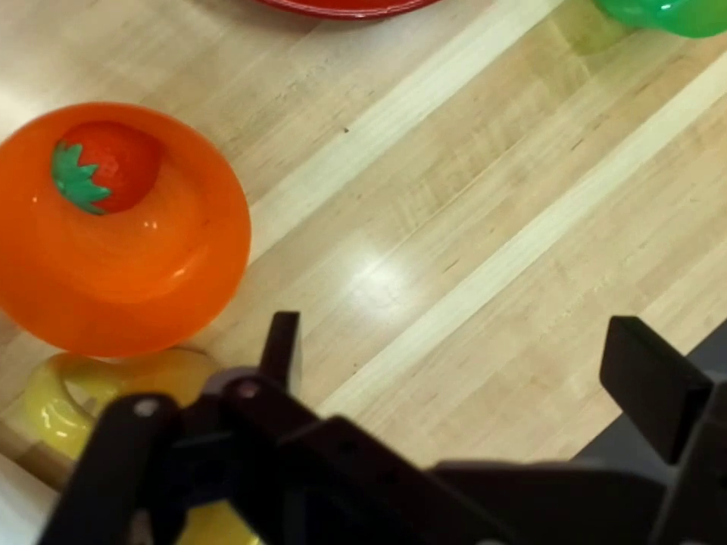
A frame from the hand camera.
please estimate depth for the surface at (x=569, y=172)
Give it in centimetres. 37.3 centimetres.
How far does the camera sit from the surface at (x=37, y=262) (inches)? 10.5 inches.
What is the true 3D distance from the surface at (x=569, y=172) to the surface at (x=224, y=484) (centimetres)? 32.7 centimetres.
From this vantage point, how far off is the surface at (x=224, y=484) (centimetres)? 11.3 centimetres.
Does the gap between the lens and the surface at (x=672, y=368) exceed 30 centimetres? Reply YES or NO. NO.
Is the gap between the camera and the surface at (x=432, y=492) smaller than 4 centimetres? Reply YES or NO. NO.
